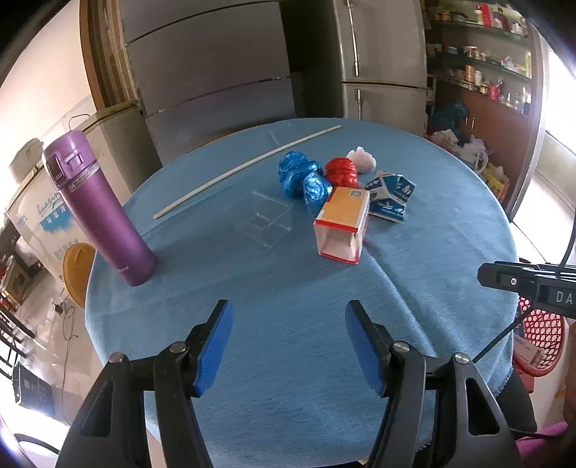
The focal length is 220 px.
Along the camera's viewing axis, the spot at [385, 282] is 21.8cm out.
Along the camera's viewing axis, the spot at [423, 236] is 25.4cm out.
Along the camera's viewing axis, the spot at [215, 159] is 51.4cm out.
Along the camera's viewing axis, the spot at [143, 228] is 35.2cm out.
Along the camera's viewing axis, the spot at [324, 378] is 16.3cm out.
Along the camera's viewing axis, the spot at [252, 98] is 67.1cm out.
